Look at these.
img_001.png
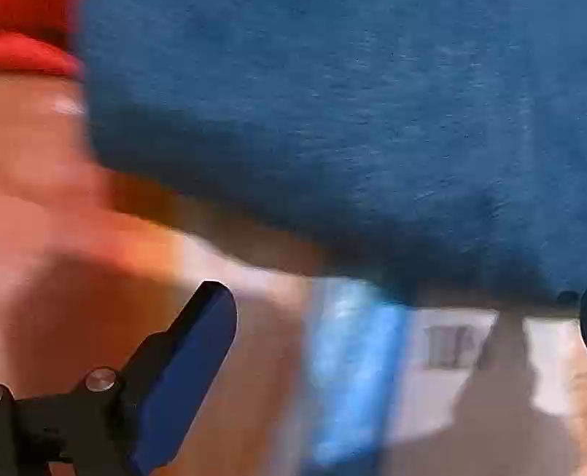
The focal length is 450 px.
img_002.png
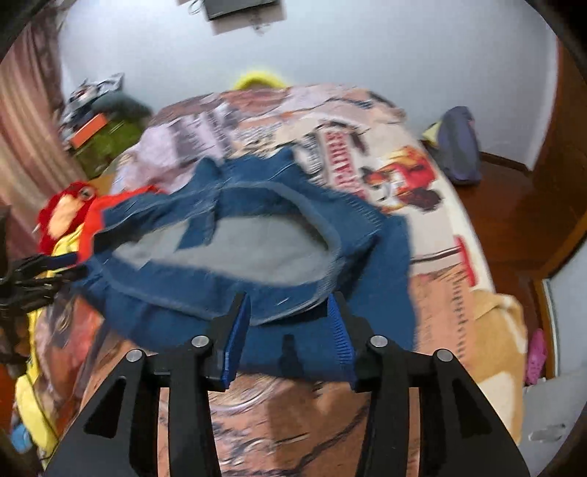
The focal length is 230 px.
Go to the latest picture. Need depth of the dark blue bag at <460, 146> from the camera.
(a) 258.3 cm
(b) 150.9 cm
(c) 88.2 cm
c
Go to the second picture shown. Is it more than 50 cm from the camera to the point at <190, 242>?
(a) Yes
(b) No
b
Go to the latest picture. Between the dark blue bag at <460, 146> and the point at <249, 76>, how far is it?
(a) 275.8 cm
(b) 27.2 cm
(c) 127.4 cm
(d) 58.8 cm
c
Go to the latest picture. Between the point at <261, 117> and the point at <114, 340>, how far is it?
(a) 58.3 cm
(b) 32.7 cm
a
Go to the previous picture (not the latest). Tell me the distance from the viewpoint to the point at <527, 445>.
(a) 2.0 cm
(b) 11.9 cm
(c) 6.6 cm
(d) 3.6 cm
b
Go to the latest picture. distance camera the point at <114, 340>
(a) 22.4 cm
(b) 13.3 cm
a
